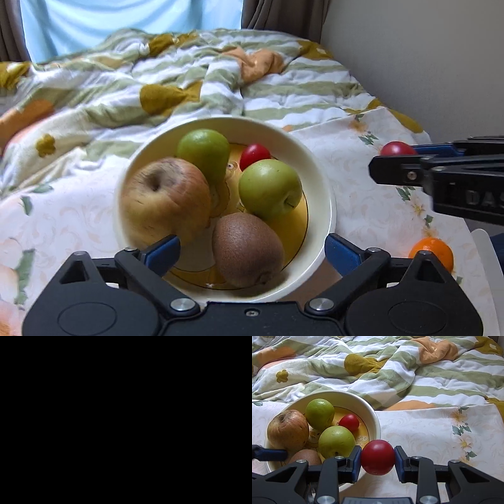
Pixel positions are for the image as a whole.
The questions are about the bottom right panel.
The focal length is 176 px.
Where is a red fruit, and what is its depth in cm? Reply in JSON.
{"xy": [378, 460], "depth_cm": 12.3}
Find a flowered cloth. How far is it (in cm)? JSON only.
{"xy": [433, 428], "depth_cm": 28.9}
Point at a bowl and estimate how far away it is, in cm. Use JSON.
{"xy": [374, 416], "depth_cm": 26.8}
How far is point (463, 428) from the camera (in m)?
0.283
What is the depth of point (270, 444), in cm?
25.0
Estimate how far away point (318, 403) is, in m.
0.270
